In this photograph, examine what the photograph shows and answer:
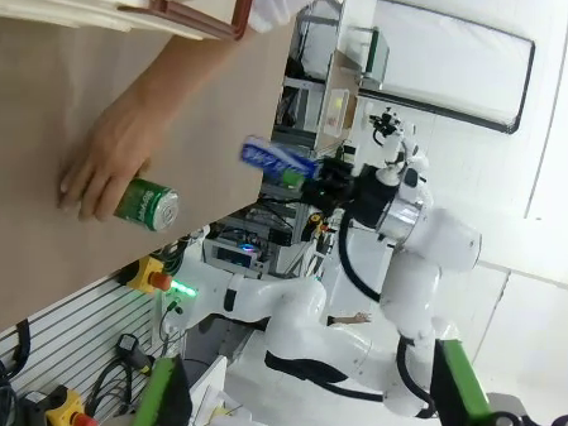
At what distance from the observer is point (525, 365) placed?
14.577ft

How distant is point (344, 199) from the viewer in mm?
743

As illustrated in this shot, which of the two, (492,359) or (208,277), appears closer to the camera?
(208,277)

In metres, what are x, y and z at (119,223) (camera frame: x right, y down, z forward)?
(-0.243, 0.013, 0.651)

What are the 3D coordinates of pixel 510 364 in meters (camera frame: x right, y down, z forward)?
(2.532, 1.667, 4.501)

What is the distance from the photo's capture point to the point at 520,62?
12.792 ft

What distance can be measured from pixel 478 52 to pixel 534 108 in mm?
766

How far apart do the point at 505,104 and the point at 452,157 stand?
0.764 meters

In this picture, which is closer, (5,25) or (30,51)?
(5,25)

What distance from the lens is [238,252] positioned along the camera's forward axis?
3.133m

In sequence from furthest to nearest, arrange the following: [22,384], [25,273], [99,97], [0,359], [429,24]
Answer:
[429,24] → [22,384] → [0,359] → [99,97] → [25,273]

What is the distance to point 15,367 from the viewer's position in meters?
0.639

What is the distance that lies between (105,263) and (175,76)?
0.303 metres

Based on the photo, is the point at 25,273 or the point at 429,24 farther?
the point at 429,24

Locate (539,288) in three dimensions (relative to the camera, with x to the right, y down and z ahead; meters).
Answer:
(2.683, 0.769, 4.264)

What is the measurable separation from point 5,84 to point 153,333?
34.39 inches

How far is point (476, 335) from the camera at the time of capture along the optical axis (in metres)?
4.577

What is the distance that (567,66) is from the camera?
12.277ft

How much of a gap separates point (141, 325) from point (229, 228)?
2.083 meters

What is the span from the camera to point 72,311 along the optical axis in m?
0.797

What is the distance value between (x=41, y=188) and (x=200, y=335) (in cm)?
343.2

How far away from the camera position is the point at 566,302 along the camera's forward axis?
4186 mm

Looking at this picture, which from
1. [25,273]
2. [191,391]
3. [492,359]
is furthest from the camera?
[492,359]
